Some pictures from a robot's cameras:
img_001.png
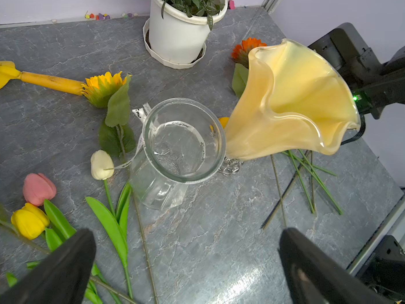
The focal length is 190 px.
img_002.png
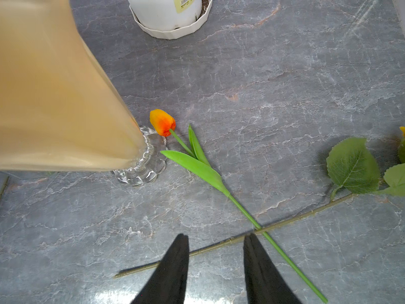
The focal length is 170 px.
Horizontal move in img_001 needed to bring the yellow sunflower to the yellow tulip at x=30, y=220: left.
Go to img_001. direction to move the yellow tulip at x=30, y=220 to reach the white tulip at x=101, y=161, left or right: right
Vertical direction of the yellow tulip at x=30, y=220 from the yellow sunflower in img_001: down
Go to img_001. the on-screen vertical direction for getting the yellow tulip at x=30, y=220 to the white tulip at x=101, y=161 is up
